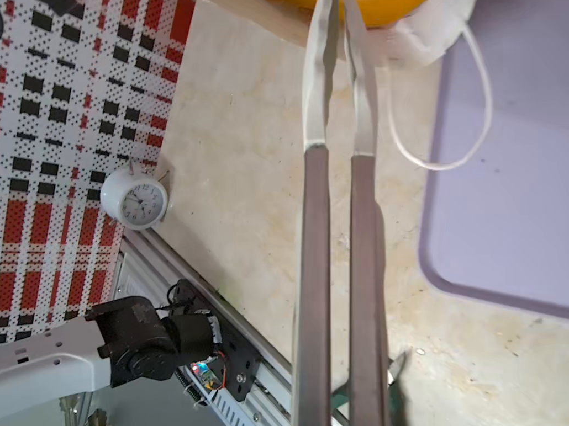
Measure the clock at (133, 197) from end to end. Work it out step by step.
Actual size ~ 8.0 cm
Opposite edges: (117, 220), (150, 175)
Size in the image = sqrt((150 - 117)**2 + (220 - 175)**2) = 56 px
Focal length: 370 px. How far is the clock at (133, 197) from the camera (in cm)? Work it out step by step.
Depth = focal length * actual size / size in the image = 370 * 8.0 / 56 = 52.9 cm
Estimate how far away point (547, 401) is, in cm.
28.0
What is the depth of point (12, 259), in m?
0.589
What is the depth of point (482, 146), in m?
0.308
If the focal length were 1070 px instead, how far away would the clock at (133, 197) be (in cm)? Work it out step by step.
Depth = focal length * actual size / size in the image = 1070 * 8.0 / 56 = 152.9 cm
